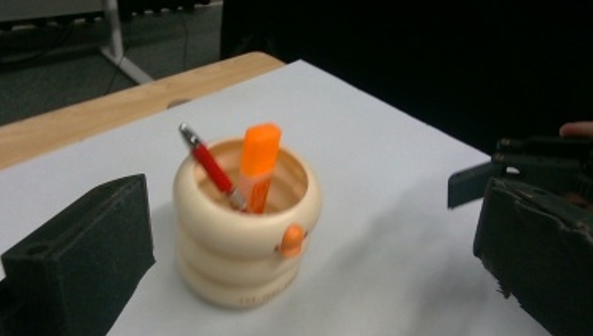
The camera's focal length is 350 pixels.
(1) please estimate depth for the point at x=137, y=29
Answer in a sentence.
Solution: The distance between the lens and the point at x=137, y=29 is 79.3 in.
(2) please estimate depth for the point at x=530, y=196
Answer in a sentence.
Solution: The distance between the lens and the point at x=530, y=196 is 3.1 in.
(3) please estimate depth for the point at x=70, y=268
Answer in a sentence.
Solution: The distance between the lens and the point at x=70, y=268 is 2.3 in.
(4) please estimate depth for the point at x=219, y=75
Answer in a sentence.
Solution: The distance between the lens and the point at x=219, y=75 is 22.5 in.
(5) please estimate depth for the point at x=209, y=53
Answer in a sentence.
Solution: The distance between the lens and the point at x=209, y=53 is 77.6 in.
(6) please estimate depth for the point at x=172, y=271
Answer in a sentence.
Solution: The distance between the lens and the point at x=172, y=271 is 10.7 in.
